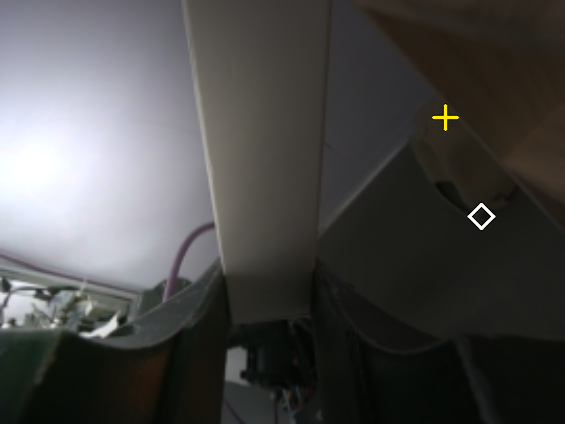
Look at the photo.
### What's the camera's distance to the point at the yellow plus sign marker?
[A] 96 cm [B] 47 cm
[B] 47 cm

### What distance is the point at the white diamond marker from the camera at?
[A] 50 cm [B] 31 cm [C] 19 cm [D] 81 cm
[A] 50 cm

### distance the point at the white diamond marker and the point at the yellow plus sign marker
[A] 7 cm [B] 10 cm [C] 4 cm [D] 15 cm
[D] 15 cm

